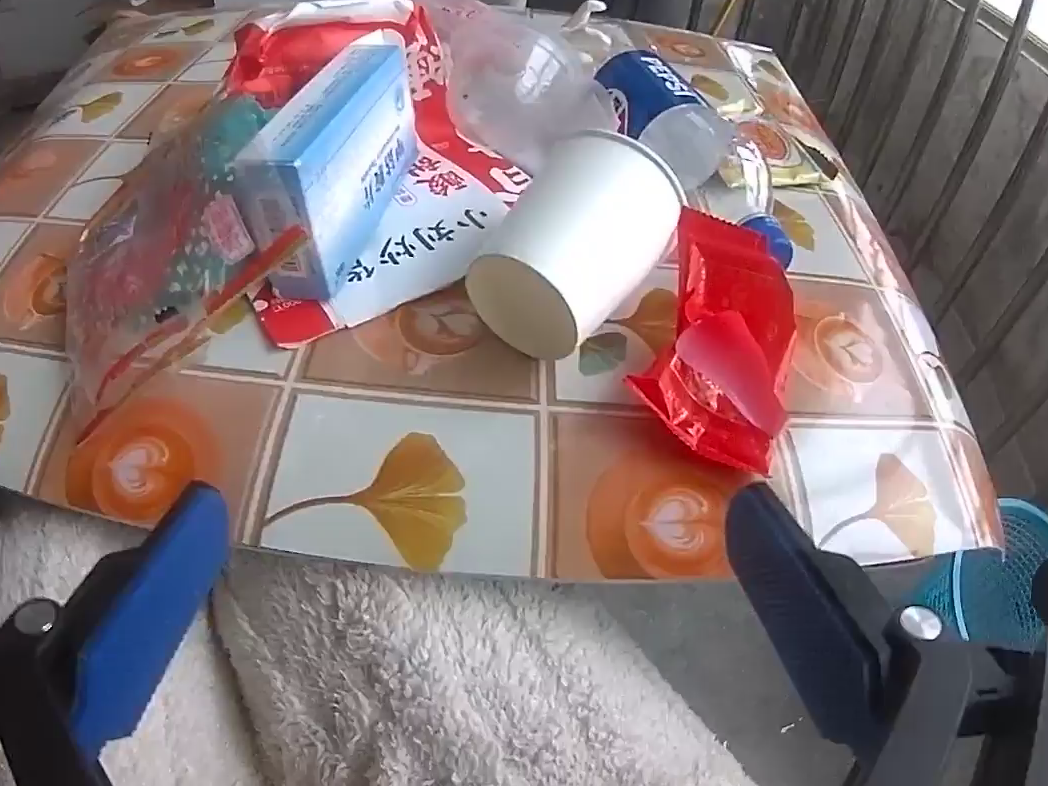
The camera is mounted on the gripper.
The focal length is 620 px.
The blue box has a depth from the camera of 233 millimetres.
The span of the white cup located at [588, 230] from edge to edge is 56 millimetres.
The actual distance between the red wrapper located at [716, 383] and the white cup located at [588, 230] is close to 76 millimetres.
